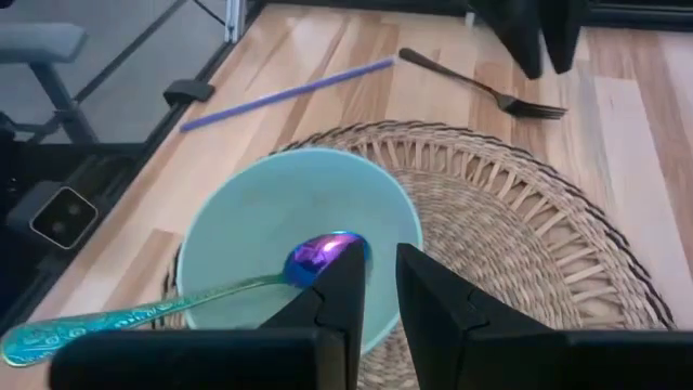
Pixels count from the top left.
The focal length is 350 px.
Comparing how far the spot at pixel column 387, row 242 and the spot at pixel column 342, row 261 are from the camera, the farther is the spot at pixel column 387, row 242.
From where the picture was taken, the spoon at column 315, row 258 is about twenty-five centimetres away.
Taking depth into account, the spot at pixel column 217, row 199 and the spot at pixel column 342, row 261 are eighteen centimetres apart.
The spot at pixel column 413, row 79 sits forty-two centimetres from the camera.
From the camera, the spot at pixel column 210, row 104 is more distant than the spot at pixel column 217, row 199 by eighteen centimetres.
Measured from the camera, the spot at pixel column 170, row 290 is twenty-nine centimetres away.
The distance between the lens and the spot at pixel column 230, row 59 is forty-eight centimetres.
